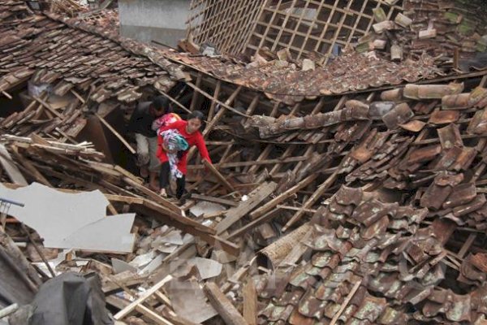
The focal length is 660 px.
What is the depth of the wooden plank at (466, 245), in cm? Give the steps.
Edge pixels: (475, 233), (458, 258)
Actual size ≈ 29.0 cm
Size in the image = √((475 − 458)² + (258 − 233)²) = 30 px
Depth = focal length × actual size / size in the image = 660 × 29.0 / 30 = 638.0 cm
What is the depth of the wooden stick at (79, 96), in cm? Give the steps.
Edge pixels: (71, 89), (85, 102)
Actual size ≈ 29.7 cm
Size in the image = √((85 − 71)² + (102 − 89)²) = 19 px
Depth = focal length × actual size / size in the image = 660 × 29.7 / 19 = 1031.7 cm
